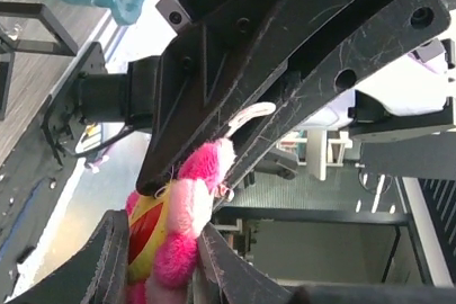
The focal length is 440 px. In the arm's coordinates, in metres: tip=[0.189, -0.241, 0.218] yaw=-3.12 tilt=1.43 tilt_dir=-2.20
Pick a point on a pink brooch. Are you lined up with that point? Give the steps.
Pink brooch: pixel (187, 196)
Where the gripper would land if lowered straight down: left of the image
Gap right in the image ≈ -0.021 m (measured in the arm's xy plane; from this camera angle, the point appears right of the landing spot)
Gap up in the image ≈ 0.007 m
Image right, in the arm's axes = (cos(yaw), sin(yaw)) = (cos(-3.12), sin(-3.12)) = (-1.000, -0.022)
Image up, in the arm's axes = (-sin(yaw), cos(yaw)) = (0.022, -1.000)
Move = gap right × image right + gap up × image up = -0.021 × (-1.000, -0.022) + 0.007 × (0.022, -1.000) = (0.021, -0.007) m
Goal = tip + move = (0.189, -0.241) + (0.021, -0.007) = (0.210, -0.248) m
Distance to move = √(0.021² + (-0.007)²) = 0.022 m
Lined up (within 0.02 m)? 0.022 ≥ 0.02, so no
